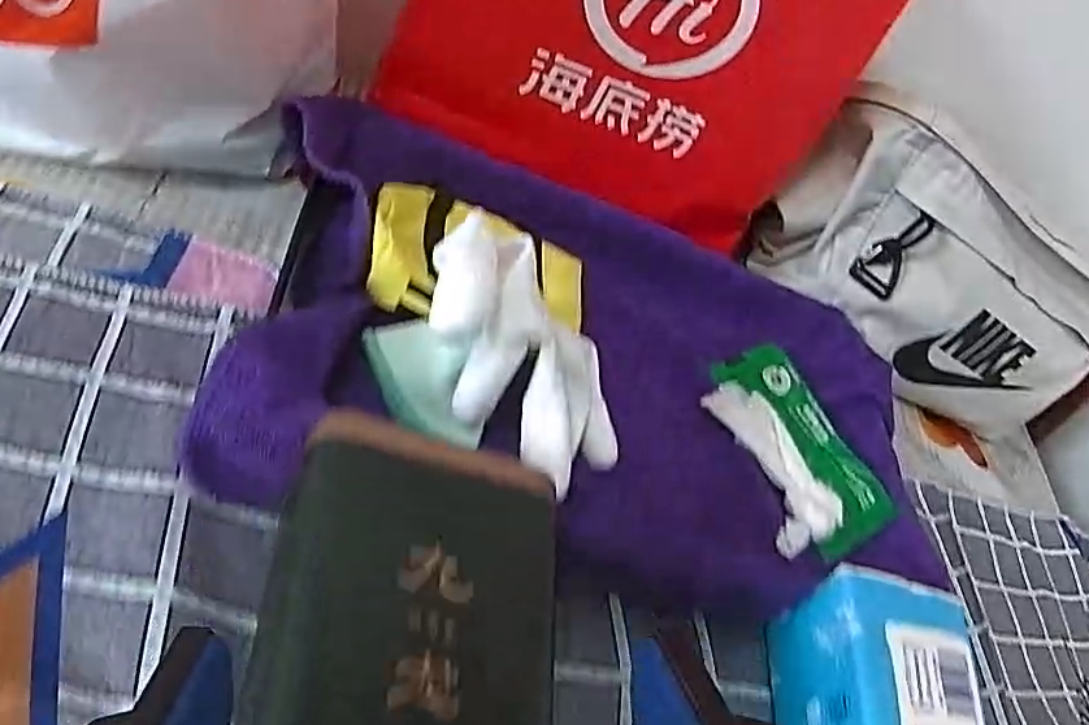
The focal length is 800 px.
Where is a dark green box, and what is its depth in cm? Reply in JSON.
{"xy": [400, 656], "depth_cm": 19.7}
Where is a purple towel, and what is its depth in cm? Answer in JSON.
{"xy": [654, 422], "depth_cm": 36.8}
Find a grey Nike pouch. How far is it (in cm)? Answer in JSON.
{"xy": [940, 292], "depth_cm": 42.8}
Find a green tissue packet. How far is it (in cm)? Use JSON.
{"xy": [803, 435], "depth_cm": 39.2}
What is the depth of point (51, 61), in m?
0.265
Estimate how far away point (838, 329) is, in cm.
44.1
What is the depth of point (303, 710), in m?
0.181
